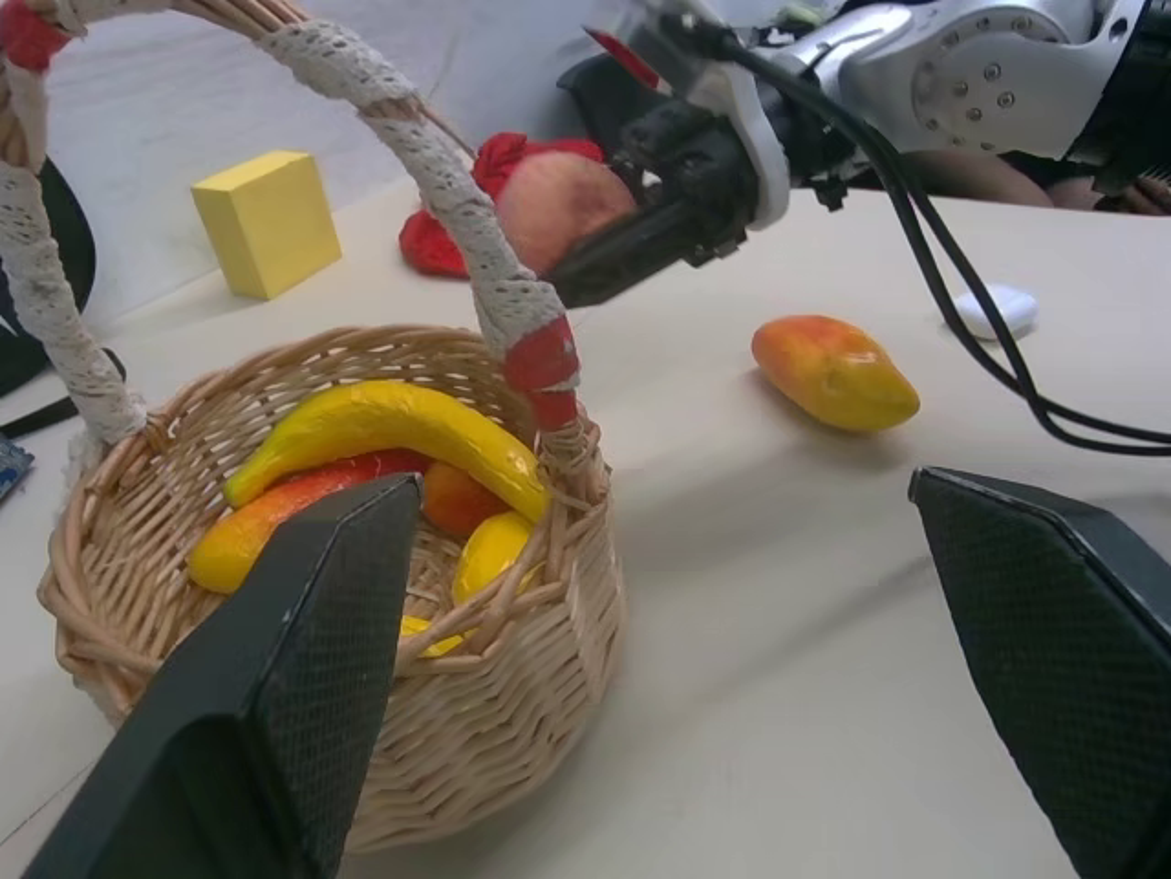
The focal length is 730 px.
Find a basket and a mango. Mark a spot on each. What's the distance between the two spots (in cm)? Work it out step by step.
Basket: pixel (482, 718), depth ≈ 21.0 cm
Mango: pixel (815, 358), depth ≈ 40.7 cm
Offset in the image plane ≈ 20.5 cm
Depth offset = 40.7 - 21.0 = 19.7 cm
Total distance = √(offset in the image plane² + depth offset²) = √(20.5² + 19.7²) = 28.4 cm
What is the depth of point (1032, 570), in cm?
7.5
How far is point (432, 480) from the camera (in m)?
0.343
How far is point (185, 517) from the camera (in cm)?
33.6
